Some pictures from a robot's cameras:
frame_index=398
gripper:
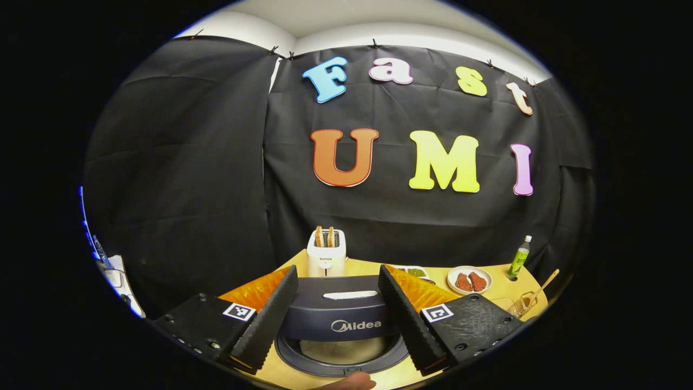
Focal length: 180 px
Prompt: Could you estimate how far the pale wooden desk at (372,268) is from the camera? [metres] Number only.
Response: 0.632

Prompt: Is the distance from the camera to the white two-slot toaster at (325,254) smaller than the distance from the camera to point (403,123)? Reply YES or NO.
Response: YES

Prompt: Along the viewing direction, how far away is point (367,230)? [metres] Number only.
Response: 0.758

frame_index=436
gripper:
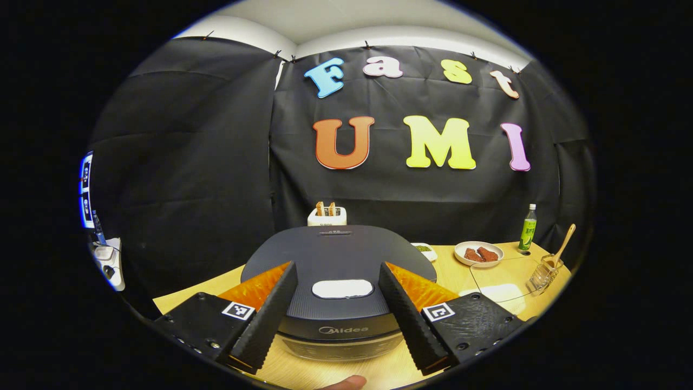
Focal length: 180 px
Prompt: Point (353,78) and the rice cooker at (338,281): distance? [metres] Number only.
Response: 1.035

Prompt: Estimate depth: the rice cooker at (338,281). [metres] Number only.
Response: 0.139

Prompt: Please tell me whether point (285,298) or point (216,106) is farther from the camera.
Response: point (216,106)

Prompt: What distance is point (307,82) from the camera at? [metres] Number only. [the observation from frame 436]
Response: 0.807

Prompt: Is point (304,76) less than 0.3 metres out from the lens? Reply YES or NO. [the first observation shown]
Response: NO

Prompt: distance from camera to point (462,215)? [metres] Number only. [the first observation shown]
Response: 0.642

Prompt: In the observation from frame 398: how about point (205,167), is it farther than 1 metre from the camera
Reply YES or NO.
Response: NO

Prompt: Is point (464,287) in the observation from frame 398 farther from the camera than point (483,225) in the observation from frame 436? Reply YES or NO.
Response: NO

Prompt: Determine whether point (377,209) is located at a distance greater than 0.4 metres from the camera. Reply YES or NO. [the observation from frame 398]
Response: YES

